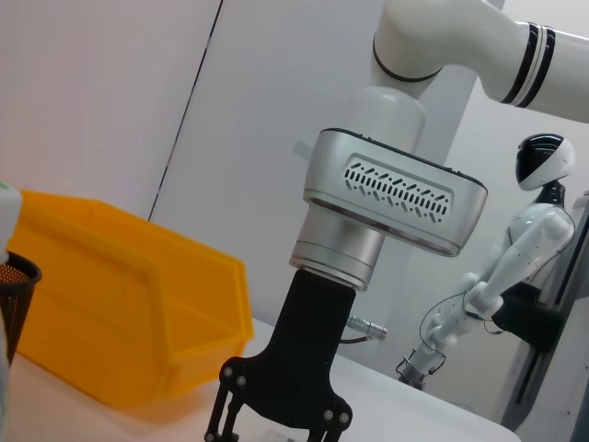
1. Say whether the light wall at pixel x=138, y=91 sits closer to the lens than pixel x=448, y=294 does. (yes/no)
Yes.
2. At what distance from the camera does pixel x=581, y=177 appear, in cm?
218.8 cm.
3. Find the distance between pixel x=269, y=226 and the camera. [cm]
86.5 cm.
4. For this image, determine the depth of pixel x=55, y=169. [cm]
63.7 cm.
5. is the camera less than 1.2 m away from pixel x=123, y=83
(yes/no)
Yes.
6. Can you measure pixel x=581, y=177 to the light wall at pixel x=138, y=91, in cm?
196.2 cm.
